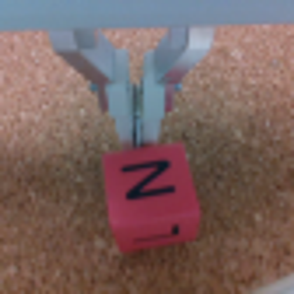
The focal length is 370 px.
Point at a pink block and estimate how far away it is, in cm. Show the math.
Pixel: (152, 201)
Endpoints: (110, 204), (193, 190)
Span in pixels = √((193 − 110)² + (204 − 190)²) = 84 px
True span ≈ 3.3 cm
Distance = focal length × true span ÷ span in pixels = 370 × 3.3 ÷ 84 = 14.5 cm
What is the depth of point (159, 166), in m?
0.15
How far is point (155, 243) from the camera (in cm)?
16.2
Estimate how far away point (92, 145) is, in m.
0.20
